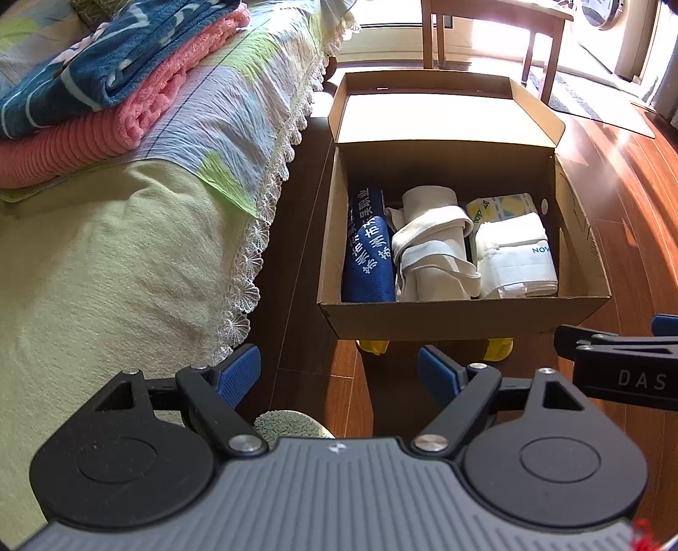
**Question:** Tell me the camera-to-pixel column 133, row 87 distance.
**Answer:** 24.2 cm.

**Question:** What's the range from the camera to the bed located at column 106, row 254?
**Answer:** 23.1 cm.

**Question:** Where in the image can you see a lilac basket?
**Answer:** No lilac basket in this image.

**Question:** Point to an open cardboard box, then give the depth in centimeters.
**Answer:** column 461, row 316, 29.8 cm

